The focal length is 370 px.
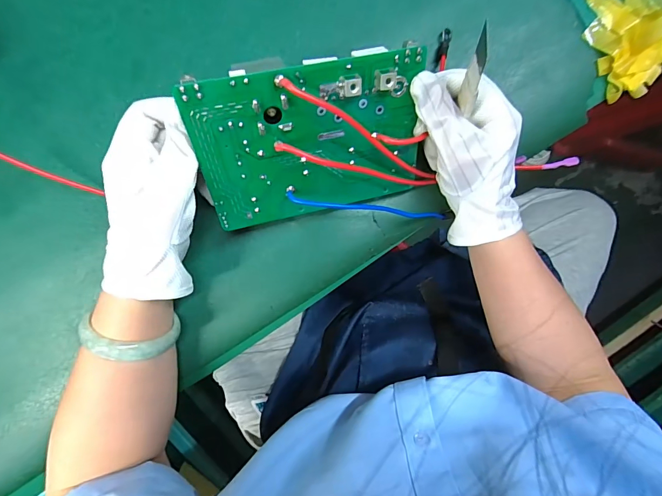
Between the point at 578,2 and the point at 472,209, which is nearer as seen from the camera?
the point at 472,209

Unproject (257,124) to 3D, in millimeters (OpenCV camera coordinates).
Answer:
(-47, -80, 241)

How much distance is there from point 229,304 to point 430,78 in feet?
0.806

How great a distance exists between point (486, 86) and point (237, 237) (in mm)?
229

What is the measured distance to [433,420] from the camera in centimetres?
29.4

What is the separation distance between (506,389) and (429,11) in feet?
1.103

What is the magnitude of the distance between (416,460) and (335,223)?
0.201 m

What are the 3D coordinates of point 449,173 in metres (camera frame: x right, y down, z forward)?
(0.087, -0.054, 0.268)

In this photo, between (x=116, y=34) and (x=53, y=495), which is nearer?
(x=53, y=495)

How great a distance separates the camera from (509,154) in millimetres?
260

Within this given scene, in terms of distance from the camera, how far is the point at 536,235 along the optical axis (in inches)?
21.57

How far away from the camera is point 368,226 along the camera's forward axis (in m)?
0.334

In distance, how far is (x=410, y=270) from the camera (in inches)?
23.79

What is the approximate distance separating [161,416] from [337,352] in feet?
0.637

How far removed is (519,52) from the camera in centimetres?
33.1

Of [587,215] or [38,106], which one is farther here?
[587,215]

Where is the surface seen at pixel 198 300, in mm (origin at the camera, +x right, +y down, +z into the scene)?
(-119, 48, 335)

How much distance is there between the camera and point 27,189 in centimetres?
32.5

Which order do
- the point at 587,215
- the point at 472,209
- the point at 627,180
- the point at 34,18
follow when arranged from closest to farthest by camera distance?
the point at 472,209, the point at 34,18, the point at 587,215, the point at 627,180

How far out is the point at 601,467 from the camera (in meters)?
0.239

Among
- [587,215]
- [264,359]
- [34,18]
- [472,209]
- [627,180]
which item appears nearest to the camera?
[472,209]

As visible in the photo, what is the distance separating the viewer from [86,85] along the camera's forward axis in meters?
0.321

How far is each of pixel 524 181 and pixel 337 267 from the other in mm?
990
